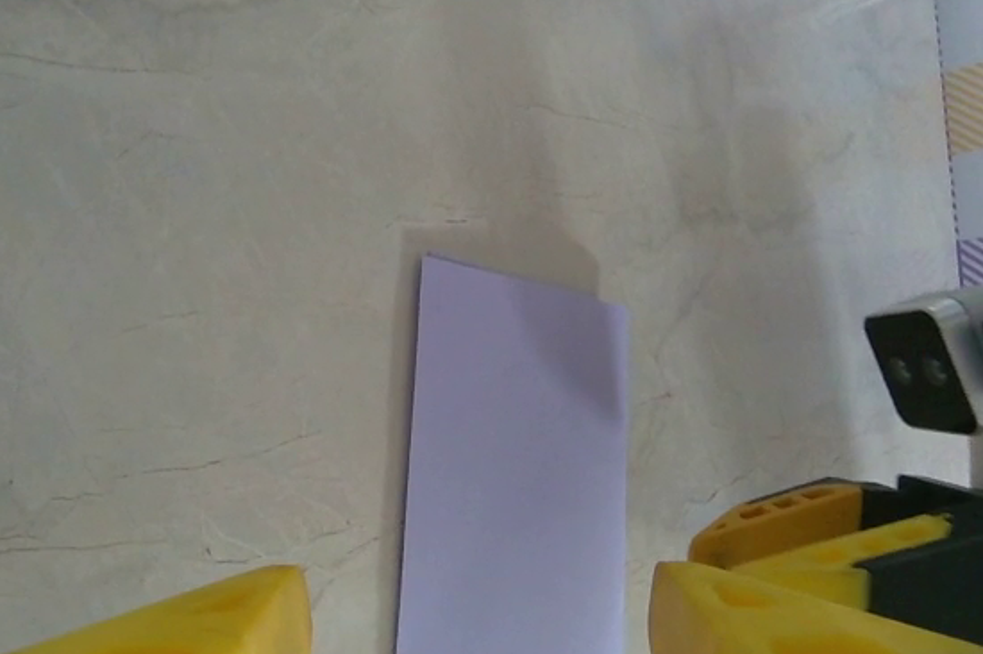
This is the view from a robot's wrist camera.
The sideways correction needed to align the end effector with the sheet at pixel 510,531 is 1.1cm to the right.
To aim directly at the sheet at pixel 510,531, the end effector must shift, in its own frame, down.
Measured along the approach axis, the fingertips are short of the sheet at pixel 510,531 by 10.4cm.
